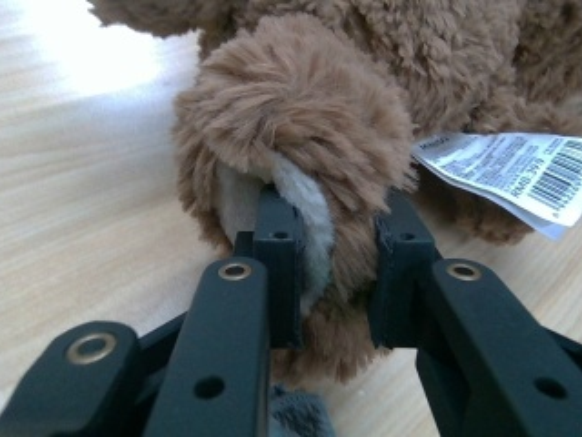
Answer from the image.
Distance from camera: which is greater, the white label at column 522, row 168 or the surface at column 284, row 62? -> the white label at column 522, row 168
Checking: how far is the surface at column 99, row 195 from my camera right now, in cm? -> roughly 18.8 centimeters
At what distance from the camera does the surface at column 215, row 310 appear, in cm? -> roughly 6.5 centimeters
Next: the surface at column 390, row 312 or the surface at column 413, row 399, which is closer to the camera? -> the surface at column 390, row 312
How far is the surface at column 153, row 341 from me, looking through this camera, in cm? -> roughly 7.2 centimeters
